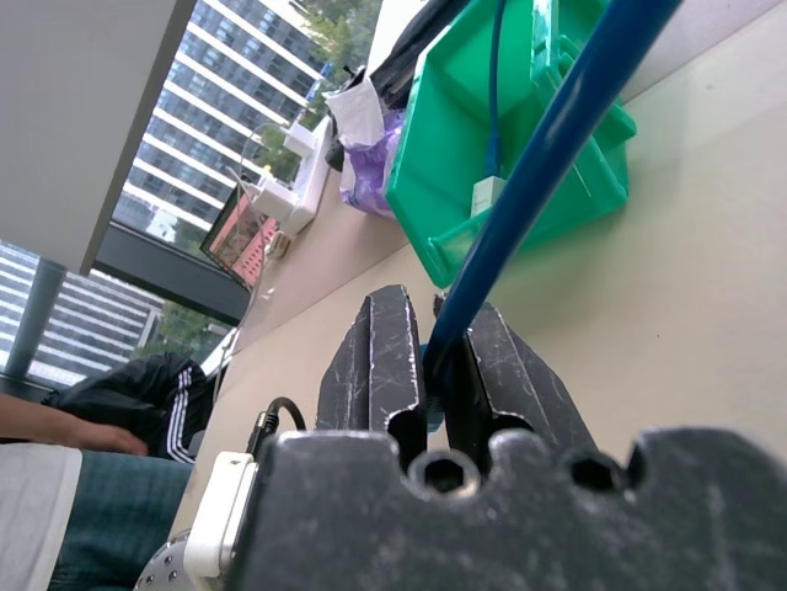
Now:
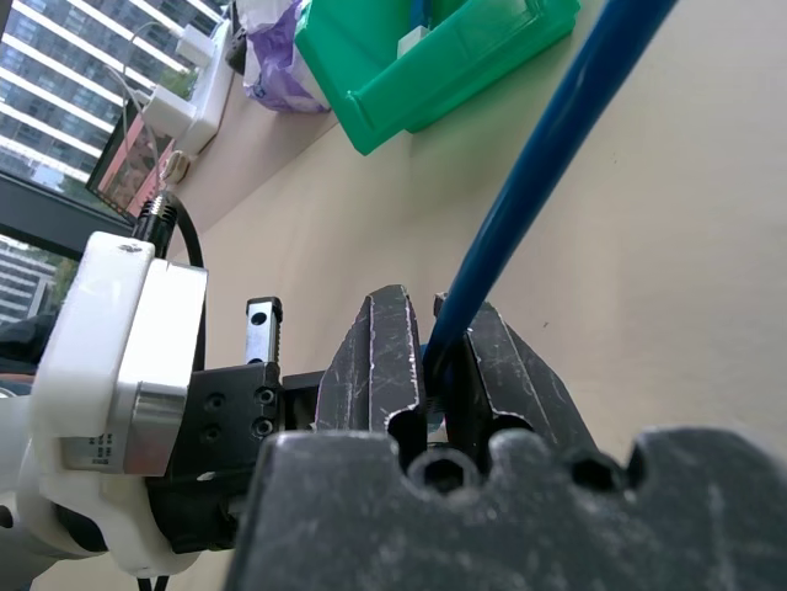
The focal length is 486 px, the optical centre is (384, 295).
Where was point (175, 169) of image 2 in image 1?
[277, 247]
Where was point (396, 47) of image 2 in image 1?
[472, 190]
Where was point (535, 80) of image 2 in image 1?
[592, 243]
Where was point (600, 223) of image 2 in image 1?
[638, 400]
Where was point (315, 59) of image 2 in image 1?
[401, 213]
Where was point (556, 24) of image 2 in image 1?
[610, 201]
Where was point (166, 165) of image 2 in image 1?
[270, 241]
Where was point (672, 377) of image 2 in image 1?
hidden
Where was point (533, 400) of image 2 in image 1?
on the gripper
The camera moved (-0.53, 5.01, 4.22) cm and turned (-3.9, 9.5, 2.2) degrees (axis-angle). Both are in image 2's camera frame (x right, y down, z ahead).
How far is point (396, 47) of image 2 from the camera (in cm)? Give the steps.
In image 1: (472, 190)
Lens distortion: small
Corrected for the turn = (472, 190) rotated by (3.9, -9.5, -2.2) degrees = (387, 155)
Disparity in y = 155 - 47 = 108 px
Pixels from centre = 155 - 295 = -140 px
Depth = (focal length · move down - pixels from centre · move ahead) / disparity = (486 · 5.01 - (-140) · 4.22) / 108 = (2434.86 - (-590.8)) / 108 = 3025.66 / 108 = 28.0 cm
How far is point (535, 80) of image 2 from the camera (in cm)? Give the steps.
In image 1: (592, 243)
Lens distortion: small
Corrected for the turn = (592, 243) rotated by (3.9, -9.5, -2.2) degrees = (501, 207)
Disparity in y = 207 - 80 = 127 px
Pixels from centre = 207 - 295 = -88 px
Depth = (focal length · move down - pixels from centre · move ahead) / disparity = (486 · 5.01 - (-88) · 4.22) / 127 = (2434.86 - (-371.36)) / 127 = 2806.22 / 127 = 22.1 cm
